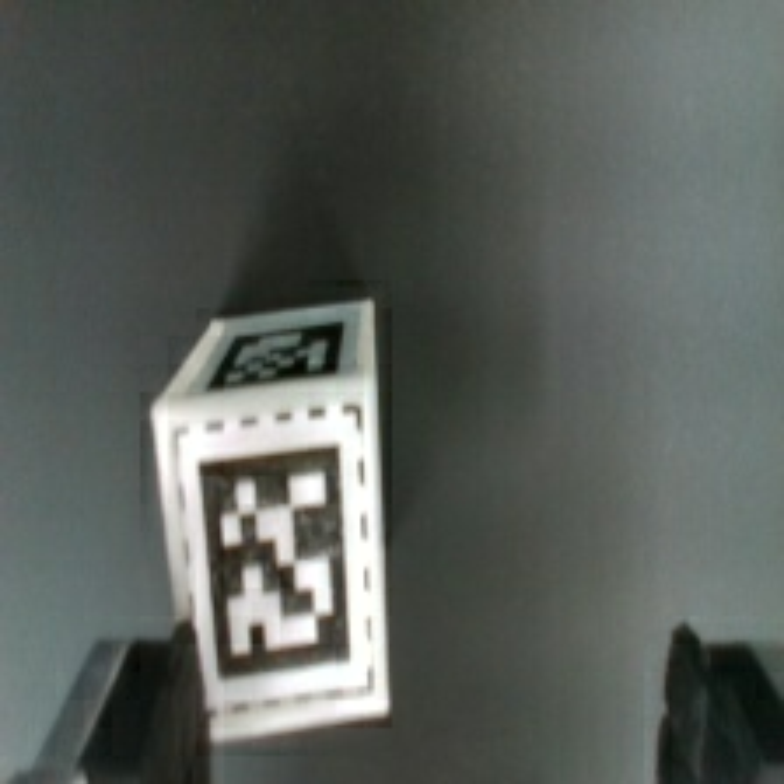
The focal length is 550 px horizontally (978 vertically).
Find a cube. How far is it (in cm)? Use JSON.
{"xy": [267, 432], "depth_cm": 7.5}
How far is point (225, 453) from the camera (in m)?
0.075
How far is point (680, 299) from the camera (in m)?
0.109
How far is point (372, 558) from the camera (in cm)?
7.9
